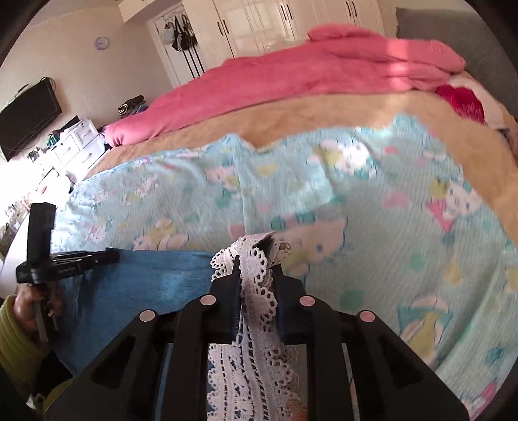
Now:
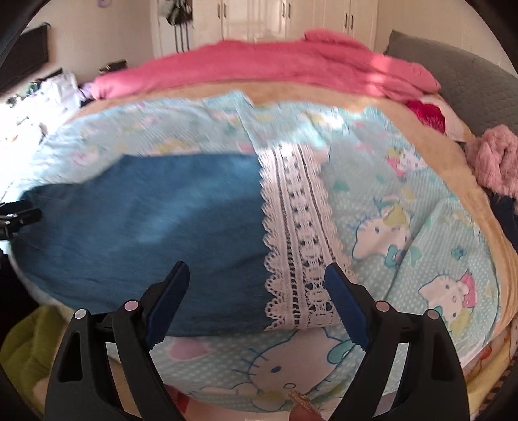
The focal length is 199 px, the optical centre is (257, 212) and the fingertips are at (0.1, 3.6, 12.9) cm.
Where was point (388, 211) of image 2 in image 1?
[413, 331]
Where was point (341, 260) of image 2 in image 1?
out of view
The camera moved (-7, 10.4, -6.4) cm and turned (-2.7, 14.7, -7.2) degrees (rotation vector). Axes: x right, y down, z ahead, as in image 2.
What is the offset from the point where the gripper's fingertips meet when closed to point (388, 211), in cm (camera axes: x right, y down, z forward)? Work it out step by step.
Match in image 1: (413, 331)
Lens distortion: too large to triangulate
Depth: about 19.7 cm
Right of the camera: about 15.4 cm
Down from the camera: about -0.1 cm
From the fingertips = (right, down, depth) - fingertips = (15.4, -0.1, 19.7) - (0.1, 3.6, 12.9) = (15.3, -3.7, 6.8) cm
Would closing now pinch that exact spot? no
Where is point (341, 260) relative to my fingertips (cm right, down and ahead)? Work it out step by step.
Match in image 1: out of view, so can't triangulate
Depth: about 13.9 cm
Right of the camera: about 6.4 cm
Down from the camera: about 3.6 cm
From the fingertips = (right, down, depth) - fingertips = (6.4, 3.6, 13.9) - (0.1, 3.6, 12.9) = (6.3, 0.0, 1.0) cm
Would closing now pinch that exact spot? no
